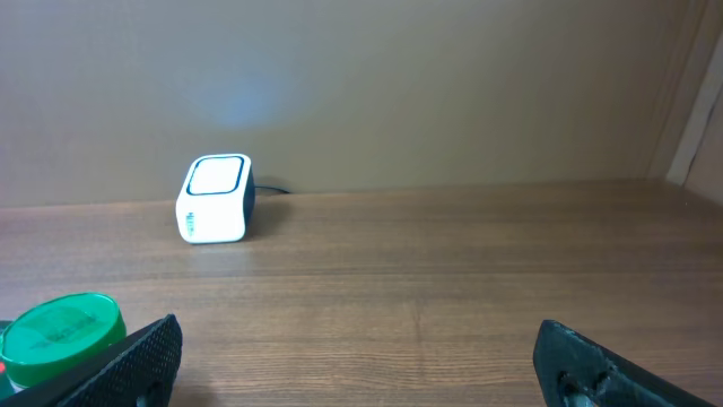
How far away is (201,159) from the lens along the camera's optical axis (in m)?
0.55

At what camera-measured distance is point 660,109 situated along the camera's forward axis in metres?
0.60

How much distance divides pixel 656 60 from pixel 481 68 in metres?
0.28

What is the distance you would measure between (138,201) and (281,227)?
0.962 ft

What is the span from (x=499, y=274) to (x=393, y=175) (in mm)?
273

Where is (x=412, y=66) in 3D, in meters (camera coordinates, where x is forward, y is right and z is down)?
(0.562, 0.084, -0.209)

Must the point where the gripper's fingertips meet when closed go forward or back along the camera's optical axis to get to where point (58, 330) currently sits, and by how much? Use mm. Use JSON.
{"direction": "forward", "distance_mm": 147}

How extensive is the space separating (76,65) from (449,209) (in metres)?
0.60

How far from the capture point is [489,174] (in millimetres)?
644

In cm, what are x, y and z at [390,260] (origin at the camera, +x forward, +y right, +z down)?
(45.1, 3.9, 7.2)

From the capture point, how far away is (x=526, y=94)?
58.6cm

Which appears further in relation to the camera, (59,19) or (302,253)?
(59,19)

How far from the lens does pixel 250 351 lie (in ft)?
1.08

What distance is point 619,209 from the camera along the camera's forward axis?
55.3 cm

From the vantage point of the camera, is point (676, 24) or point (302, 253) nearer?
point (302, 253)

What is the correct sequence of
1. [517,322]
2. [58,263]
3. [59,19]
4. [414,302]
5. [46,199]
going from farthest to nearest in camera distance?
1. [46,199]
2. [59,19]
3. [58,263]
4. [414,302]
5. [517,322]

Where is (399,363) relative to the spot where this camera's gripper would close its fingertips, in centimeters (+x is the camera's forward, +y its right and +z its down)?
(21.7, 3.5, 10.3)

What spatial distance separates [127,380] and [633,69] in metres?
0.74

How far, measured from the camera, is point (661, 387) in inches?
2.41

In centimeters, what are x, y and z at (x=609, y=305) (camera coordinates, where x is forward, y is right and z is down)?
(36.7, 25.4, 10.5)

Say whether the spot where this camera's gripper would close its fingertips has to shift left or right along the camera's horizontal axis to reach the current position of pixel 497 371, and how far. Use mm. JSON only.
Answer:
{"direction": "right", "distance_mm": 116}

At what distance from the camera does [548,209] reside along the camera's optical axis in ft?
1.84

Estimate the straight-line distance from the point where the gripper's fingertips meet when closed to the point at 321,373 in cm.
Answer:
23.9

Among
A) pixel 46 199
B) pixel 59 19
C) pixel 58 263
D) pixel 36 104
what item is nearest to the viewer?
pixel 58 263

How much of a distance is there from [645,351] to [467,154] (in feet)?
1.25

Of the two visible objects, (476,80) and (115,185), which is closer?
(476,80)

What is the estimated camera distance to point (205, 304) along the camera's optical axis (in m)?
0.39
